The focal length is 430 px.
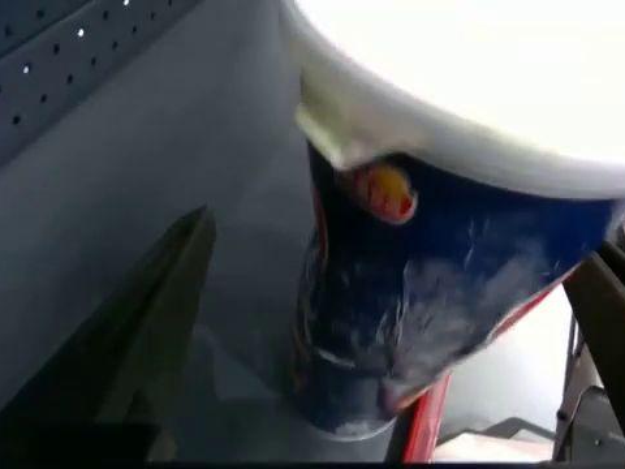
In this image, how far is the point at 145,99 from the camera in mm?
340

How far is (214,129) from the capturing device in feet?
1.059

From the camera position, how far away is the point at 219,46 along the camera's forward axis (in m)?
0.387

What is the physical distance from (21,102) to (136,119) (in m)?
0.067

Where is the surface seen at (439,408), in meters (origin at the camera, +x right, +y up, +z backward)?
(0.071, -0.098, -0.231)

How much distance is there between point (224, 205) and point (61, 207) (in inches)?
3.88

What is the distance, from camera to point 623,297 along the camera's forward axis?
8.7cm

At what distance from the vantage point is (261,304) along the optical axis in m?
0.245

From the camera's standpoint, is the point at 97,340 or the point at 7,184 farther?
the point at 7,184

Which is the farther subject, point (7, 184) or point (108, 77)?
point (108, 77)

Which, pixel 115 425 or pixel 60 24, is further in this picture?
pixel 60 24

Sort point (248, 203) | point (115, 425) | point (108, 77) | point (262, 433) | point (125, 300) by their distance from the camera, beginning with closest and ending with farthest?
point (115, 425) → point (125, 300) → point (262, 433) → point (248, 203) → point (108, 77)

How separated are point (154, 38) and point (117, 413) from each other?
0.389 metres

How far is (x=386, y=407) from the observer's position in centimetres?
15.0

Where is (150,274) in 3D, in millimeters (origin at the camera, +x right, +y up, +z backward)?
(-36, -9, -98)

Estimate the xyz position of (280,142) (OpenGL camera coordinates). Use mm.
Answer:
(-23, 67, -317)

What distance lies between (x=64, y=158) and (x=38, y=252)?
75mm

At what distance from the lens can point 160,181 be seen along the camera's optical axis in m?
0.291

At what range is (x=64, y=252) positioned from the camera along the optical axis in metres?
0.260

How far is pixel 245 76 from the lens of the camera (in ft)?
1.192

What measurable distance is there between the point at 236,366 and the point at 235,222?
9.1cm

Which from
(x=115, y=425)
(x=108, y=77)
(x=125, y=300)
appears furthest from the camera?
(x=108, y=77)

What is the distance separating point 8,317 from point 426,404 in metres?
0.225
